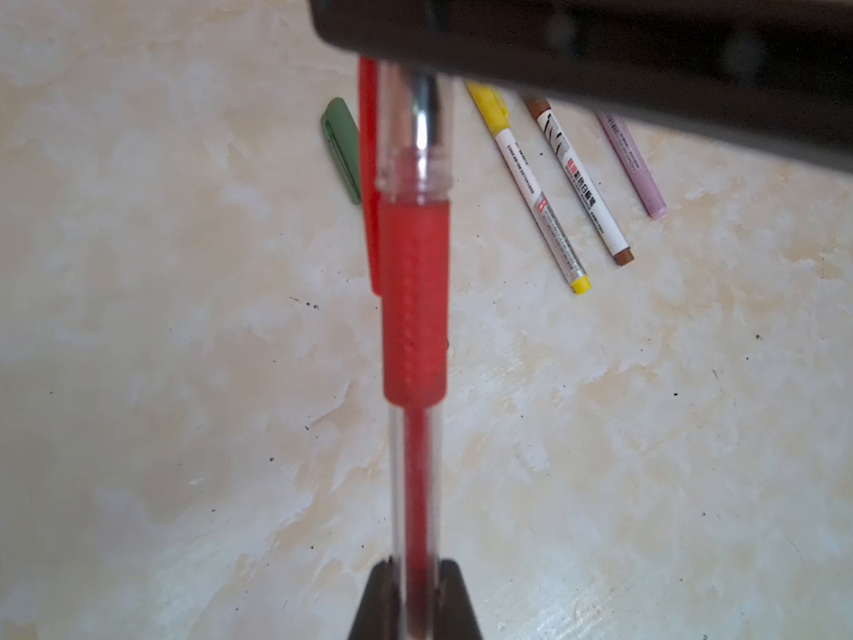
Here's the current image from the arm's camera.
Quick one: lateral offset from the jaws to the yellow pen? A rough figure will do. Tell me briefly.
Estimate: 72 mm to the right.
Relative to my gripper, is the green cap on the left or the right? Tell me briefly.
Left!
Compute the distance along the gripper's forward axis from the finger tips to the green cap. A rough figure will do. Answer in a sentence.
It's 207 mm.
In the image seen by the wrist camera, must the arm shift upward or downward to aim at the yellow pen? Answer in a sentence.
Camera frame says up.
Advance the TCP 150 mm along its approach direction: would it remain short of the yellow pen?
Yes.
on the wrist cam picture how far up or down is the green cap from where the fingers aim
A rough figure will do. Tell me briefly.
52 mm up in the tool frame.
